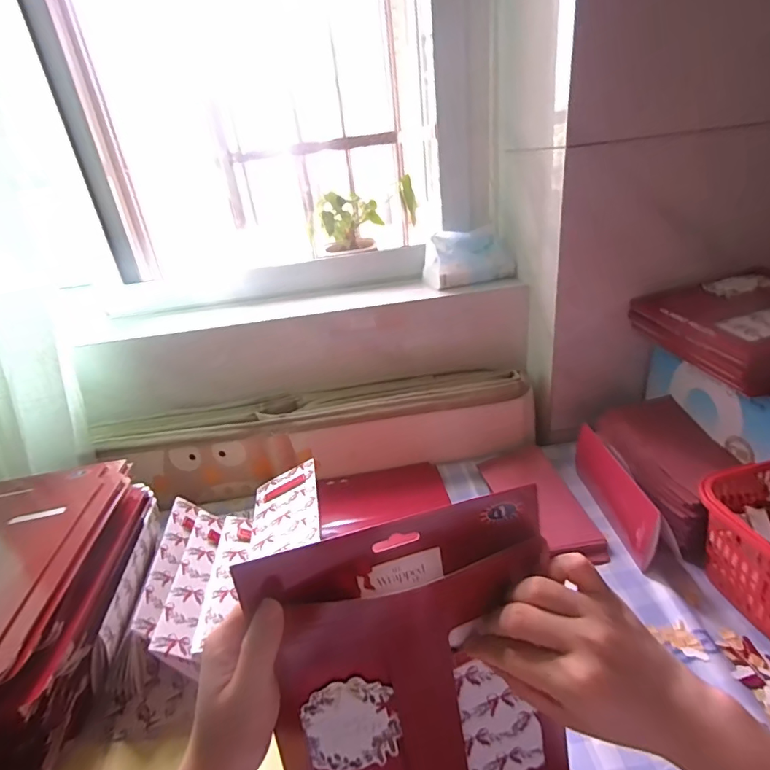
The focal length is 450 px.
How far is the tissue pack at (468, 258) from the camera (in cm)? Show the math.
Opposite edges: (422, 275), (513, 260)
Real span ≈ 15.0 cm
Apparent span = sqrt((513 - 422)^2 + (275 - 260)^2) = 92 px
Distance = focal length * real span / apparent span = 450 * 15.0 / 92 = 73.4 cm
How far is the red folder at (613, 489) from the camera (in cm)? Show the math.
Opposite edges: (579, 432), (656, 551)
Real span ≈ 16.9 cm
Apparent span = sqrt((656 - 579)^2 + (551 - 432)^2) = 142 px
Distance = focal length * real span / apparent span = 450 * 16.9 / 142 = 53.6 cm
